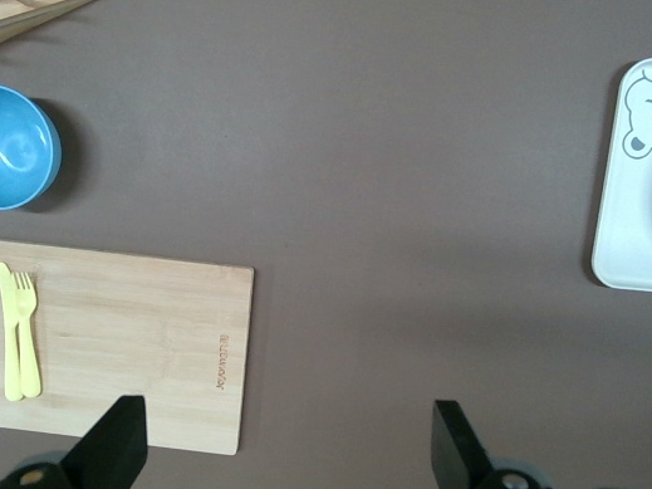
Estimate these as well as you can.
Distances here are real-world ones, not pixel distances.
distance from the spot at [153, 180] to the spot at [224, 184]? 84 mm or so.
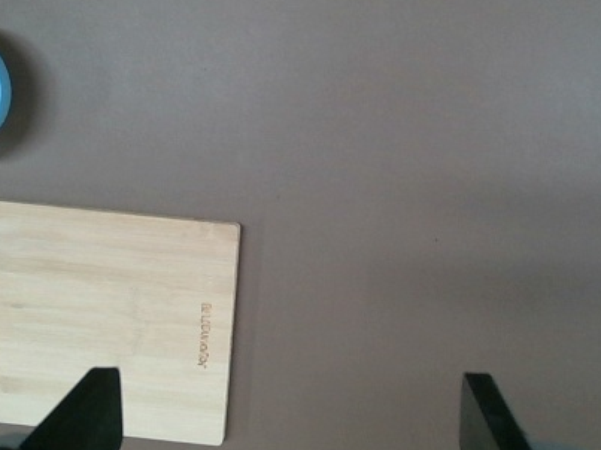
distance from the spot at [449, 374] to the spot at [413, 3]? 384 mm or so.
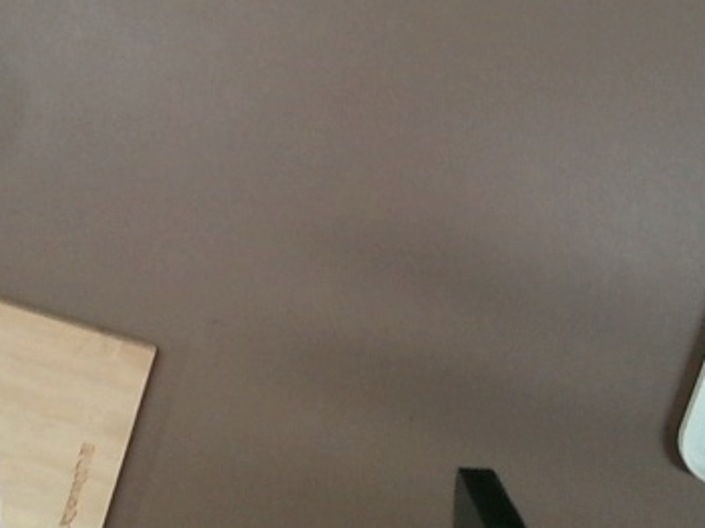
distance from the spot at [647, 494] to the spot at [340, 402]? 254 mm or so.
